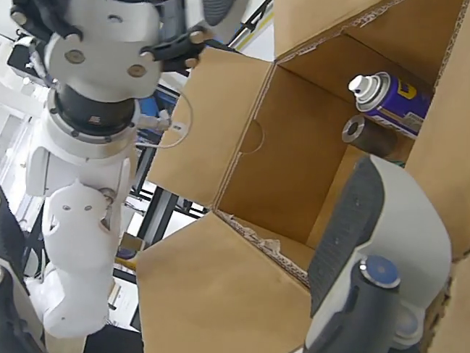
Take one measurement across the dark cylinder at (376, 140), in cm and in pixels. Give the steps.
Real size ≈ 6.8 cm
Opposite edges: (344, 125), (395, 149)
Apparent size = √((395 - 344)² + (149 - 125)²) = 56 px
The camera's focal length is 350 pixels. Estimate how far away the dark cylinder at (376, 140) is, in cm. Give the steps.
Distance = focal length × real size / apparent size = 350 × 6.8 / 56 = 42.5 cm
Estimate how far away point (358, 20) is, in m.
0.322
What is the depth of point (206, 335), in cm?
24.0
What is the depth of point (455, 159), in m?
0.169
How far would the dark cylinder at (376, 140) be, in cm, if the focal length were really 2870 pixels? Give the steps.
Distance = focal length × real size / apparent size = 2870 × 6.8 / 56 = 348.5 cm
